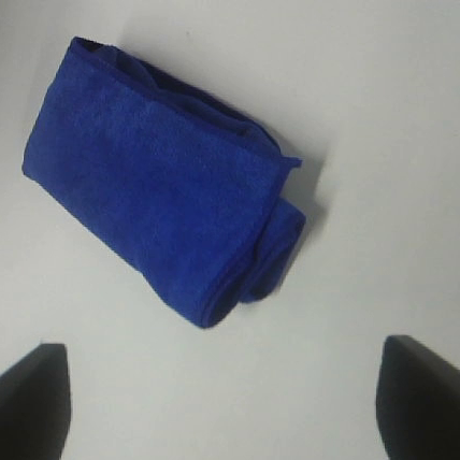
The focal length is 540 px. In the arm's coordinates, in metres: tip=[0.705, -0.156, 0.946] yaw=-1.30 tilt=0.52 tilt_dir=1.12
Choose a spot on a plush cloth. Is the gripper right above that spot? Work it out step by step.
Plush cloth: at (174, 177)
Going straight down, the gripper lands at: (349, 287)
Error right in the image ≈ -0.077 m
Error up in the image ≈ 0.058 m
Image right, in the arm's axes = (cos(yaw), sin(yaw)) = (cos(-1.30), sin(-1.30)) = (0.267, -0.964)
Image up, in the arm's axes = (-sin(yaw), cos(yaw)) = (0.964, 0.267)
Move = error right · image right + error up · image up = -0.077 · (0.267, -0.964) + 0.058 · (0.964, 0.267) = (0.035, 0.090) m
Goal = tip + move = (0.705, -0.156) + (0.035, 0.090) = (0.740, -0.066) m
Length of the move = √(0.035² + 0.090²) = 0.097 m
Lined up (within 0.02 m)? 0.097 ≥ 0.02, so no
